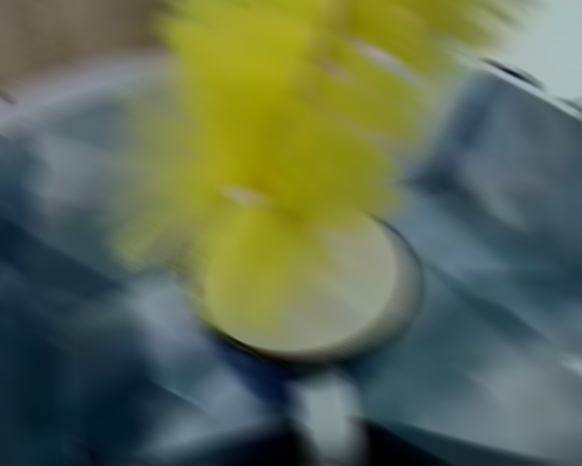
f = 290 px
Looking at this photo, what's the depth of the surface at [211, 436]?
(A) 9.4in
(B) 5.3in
B
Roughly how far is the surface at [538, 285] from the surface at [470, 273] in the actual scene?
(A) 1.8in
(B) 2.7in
B
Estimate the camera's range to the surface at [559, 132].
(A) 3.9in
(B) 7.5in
B
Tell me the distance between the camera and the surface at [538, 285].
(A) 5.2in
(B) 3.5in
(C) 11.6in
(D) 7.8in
D
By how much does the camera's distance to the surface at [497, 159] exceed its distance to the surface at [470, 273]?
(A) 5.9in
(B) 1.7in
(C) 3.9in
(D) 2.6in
B
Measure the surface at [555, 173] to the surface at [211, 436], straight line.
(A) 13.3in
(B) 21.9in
A
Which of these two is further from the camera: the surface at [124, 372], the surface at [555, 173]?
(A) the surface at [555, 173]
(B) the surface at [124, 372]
A
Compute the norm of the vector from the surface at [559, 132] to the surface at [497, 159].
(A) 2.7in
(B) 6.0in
A
